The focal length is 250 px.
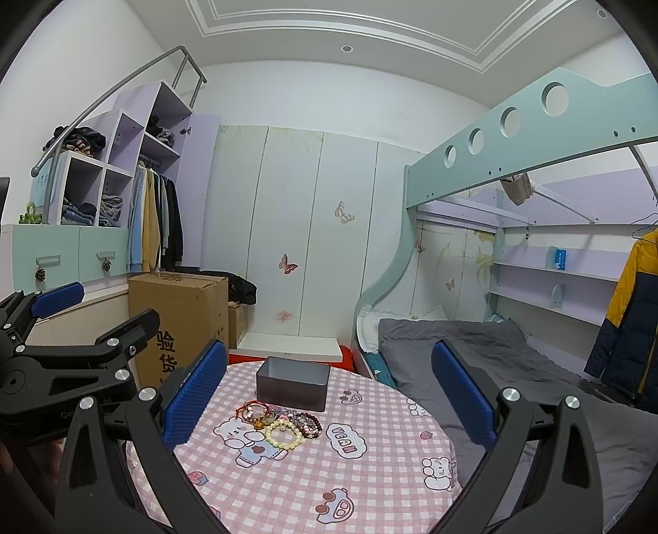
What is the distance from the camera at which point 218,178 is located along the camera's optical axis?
1591 millimetres

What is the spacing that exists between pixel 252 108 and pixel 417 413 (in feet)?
6.635

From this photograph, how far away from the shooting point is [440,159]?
3.820 feet

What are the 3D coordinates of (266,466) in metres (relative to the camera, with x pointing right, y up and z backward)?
(-0.091, -0.296, -0.285)

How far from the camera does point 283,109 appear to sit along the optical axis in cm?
160.2

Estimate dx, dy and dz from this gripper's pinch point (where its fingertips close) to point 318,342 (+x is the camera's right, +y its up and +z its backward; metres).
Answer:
(-0.060, -0.459, -1.522)

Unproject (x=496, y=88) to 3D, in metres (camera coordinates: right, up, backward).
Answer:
(1.477, 1.569, -1.422)

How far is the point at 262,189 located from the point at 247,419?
151.1 cm

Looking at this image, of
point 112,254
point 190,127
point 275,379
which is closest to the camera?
point 275,379

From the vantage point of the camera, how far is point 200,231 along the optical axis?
5.110 ft

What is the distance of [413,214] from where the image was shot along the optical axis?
169.4 cm

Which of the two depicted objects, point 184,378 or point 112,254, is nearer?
point 184,378

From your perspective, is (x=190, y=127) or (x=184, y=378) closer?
(x=184, y=378)

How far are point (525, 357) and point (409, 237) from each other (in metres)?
1.123

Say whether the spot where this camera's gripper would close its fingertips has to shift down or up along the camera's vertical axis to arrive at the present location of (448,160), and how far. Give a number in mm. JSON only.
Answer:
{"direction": "up", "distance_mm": 598}

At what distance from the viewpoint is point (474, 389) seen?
0.073 m

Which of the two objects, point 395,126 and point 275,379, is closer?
point 275,379

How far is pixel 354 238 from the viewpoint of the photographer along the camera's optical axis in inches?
67.37

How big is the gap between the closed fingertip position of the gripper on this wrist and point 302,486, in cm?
29.7

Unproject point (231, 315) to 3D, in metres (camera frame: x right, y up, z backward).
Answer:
(-0.538, -0.267, -1.343)

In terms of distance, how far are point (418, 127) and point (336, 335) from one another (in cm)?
172.3

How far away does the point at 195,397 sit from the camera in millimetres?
79

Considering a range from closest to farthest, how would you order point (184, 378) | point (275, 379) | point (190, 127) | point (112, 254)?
point (184, 378) < point (275, 379) < point (112, 254) < point (190, 127)

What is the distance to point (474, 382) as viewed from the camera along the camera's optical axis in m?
0.076

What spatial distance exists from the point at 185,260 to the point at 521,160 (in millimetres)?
1872

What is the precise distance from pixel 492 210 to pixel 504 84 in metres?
1.277

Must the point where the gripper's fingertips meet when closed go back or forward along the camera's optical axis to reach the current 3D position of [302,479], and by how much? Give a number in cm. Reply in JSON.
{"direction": "forward", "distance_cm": 14.0}
